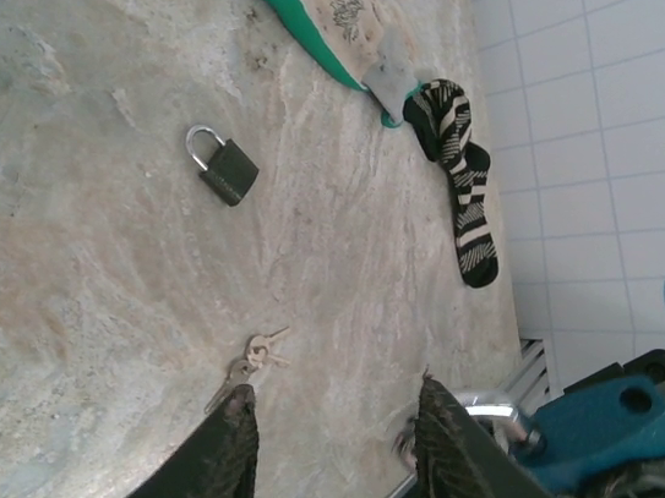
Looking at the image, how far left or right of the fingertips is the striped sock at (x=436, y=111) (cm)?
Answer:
10.6 centimetres to the right
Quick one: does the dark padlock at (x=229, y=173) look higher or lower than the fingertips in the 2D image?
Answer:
higher
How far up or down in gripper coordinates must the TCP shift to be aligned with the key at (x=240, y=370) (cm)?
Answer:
13.6 centimetres down
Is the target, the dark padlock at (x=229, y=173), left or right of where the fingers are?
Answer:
left
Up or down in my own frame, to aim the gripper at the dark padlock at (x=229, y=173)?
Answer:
down
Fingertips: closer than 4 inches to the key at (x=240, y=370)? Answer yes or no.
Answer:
no
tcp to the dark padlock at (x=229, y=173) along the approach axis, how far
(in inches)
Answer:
about 8.3 inches
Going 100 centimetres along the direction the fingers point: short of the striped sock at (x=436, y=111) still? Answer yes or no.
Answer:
no
